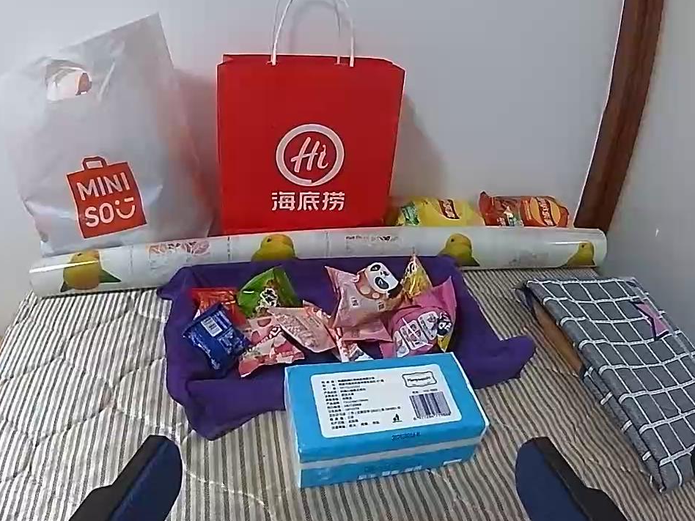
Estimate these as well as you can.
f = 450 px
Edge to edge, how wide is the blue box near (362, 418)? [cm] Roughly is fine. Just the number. 10
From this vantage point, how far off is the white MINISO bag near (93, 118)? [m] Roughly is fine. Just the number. 0.41
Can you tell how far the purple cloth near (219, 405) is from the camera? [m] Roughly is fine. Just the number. 0.38
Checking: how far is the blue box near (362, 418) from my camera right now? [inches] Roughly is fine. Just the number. 14
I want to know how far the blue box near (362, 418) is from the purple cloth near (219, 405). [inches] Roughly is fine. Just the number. 5
